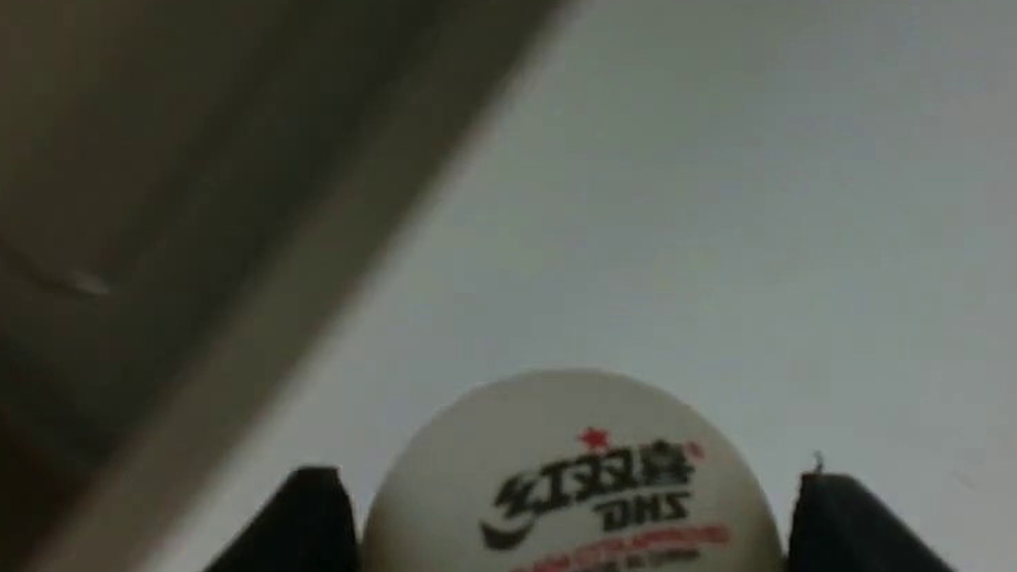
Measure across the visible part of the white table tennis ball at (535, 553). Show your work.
Actual size ≈ 3.6 cm
Opposite edges: (361, 553), (781, 553)
Size in the image = 781 - 361 = 420 px
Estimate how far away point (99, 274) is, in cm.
28.6
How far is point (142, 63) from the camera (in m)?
0.287
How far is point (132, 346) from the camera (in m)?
0.285
